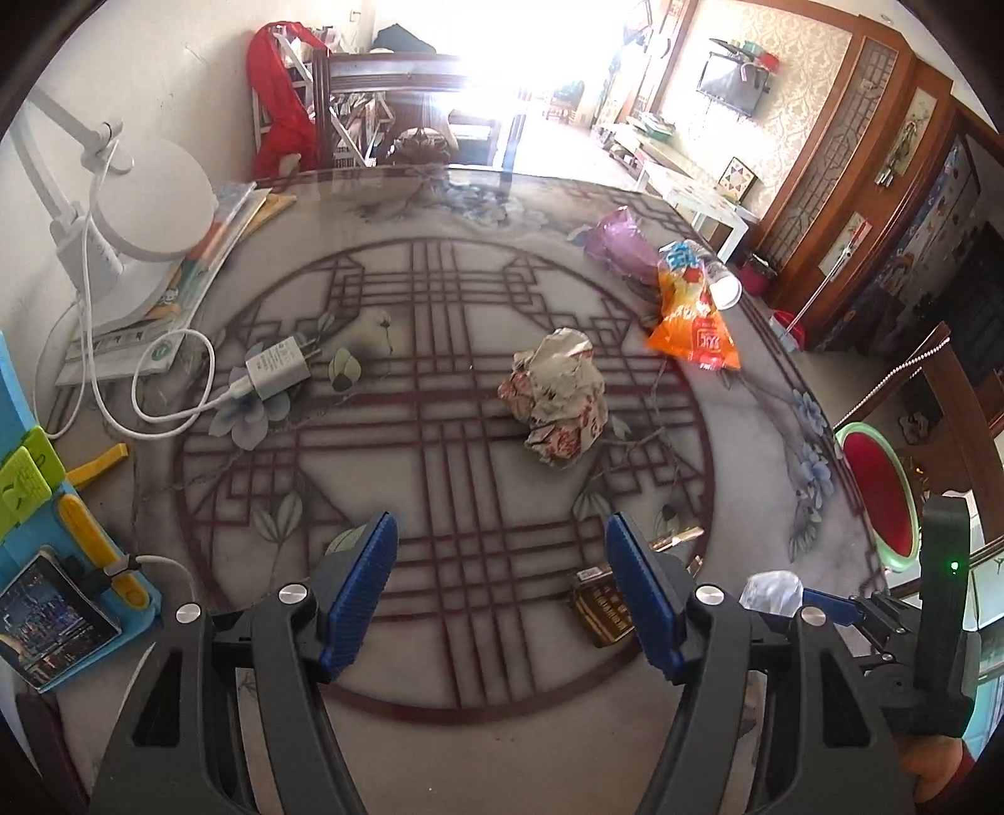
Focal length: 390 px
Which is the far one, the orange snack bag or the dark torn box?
orange snack bag
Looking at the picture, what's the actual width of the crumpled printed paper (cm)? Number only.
6.0
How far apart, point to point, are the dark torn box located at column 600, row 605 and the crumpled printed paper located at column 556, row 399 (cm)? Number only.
12.6
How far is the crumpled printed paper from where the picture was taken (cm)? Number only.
23.2
